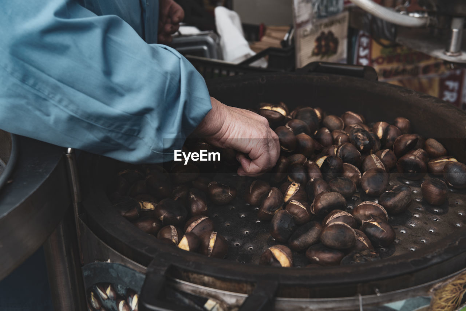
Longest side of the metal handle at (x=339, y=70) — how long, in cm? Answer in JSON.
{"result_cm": 10.7}
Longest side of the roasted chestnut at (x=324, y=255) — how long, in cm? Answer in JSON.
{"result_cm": 3.5}
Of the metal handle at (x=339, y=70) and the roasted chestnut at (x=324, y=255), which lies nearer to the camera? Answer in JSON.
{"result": "roasted chestnut"}
